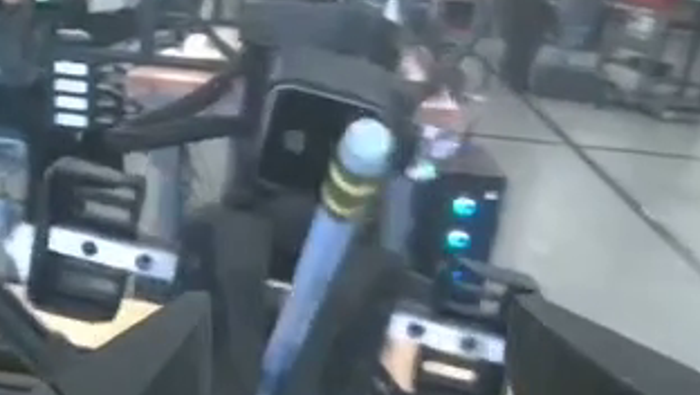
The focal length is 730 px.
**how far behind the spot at x=173, y=326, depth-wise, is the spot at x=660, y=164? Answer in a sentence.**
The gap is 172.1 in.

**The spot at x=12, y=81 vs the spot at x=348, y=7: is the first one nearer the camera?**
No.

**Report the depth value at the spot at x=37, y=263. Tell me briefly.**
10.0 in.

**Which of these is closer to the viewer: the spot at x=687, y=108 or the spot at x=77, y=326? Tell me briefly.**
The spot at x=77, y=326.

